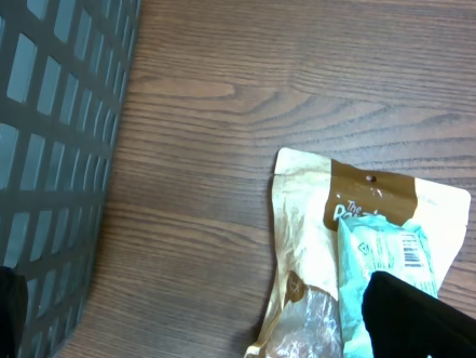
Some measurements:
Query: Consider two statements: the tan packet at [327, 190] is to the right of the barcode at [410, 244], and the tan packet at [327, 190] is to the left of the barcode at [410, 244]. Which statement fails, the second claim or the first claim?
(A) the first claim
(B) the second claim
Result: (A)
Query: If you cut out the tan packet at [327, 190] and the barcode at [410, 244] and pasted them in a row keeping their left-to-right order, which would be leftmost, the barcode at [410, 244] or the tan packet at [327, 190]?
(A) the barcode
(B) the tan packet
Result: (B)
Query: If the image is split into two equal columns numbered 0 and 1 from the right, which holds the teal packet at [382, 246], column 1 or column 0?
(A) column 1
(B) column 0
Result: (B)
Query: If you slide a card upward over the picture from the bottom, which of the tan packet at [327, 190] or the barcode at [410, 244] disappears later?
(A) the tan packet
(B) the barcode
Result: (A)
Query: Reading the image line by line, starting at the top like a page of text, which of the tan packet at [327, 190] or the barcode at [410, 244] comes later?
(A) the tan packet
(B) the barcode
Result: (B)
